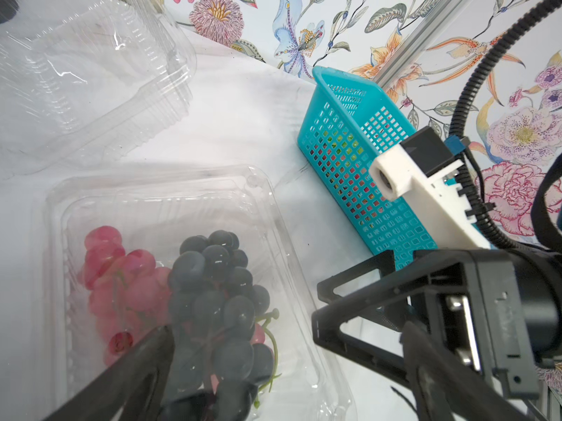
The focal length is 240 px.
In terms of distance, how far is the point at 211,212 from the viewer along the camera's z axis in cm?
24.0

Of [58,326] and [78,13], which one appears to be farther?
[78,13]

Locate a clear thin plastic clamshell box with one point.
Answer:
(160,177)

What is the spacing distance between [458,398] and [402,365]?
2.15 inches

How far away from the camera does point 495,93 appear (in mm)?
488

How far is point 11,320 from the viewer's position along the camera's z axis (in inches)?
5.42

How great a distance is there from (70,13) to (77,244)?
266 millimetres

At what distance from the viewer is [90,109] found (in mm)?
225

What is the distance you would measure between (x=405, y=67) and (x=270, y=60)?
0.385 m

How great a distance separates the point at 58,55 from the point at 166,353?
295 mm

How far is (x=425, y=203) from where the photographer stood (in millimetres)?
163

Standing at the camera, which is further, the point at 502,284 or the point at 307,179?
the point at 307,179

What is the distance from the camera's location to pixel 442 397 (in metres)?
0.079

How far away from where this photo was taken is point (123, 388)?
2.81 inches

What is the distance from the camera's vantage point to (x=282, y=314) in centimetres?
22.7

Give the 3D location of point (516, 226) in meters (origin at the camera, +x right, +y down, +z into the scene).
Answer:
(0.493, 0.031, 0.477)

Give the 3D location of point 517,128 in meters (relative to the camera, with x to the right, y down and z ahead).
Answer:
(0.489, -0.158, 0.467)

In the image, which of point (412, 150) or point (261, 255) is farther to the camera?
point (261, 255)
